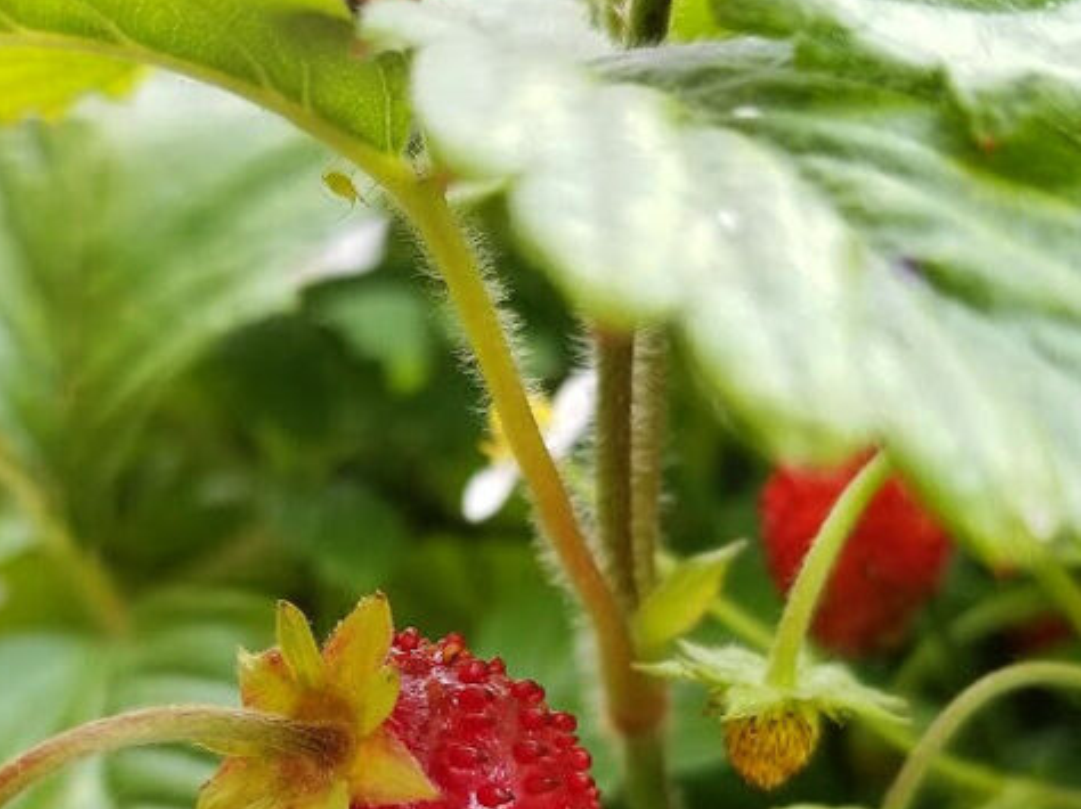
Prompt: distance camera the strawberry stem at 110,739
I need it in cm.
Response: 13.0 centimetres

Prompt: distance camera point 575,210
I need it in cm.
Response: 11.3 centimetres

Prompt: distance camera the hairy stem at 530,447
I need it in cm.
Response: 14.3 centimetres

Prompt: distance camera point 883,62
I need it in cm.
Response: 12.4 centimetres

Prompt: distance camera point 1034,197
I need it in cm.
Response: 12.5 centimetres

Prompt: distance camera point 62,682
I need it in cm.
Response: 21.4 centimetres

